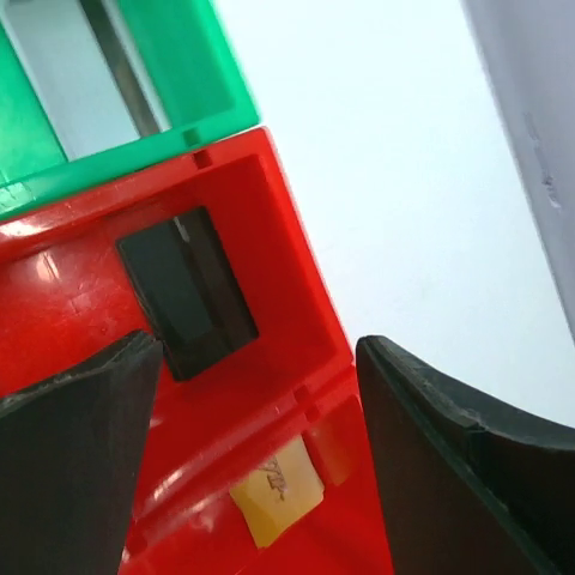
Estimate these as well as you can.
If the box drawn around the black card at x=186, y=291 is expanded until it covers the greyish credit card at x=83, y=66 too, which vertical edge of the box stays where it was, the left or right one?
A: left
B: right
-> B
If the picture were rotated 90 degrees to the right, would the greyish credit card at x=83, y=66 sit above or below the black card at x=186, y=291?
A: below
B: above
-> B
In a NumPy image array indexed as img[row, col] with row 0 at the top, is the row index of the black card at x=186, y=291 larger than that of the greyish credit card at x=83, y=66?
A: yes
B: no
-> A
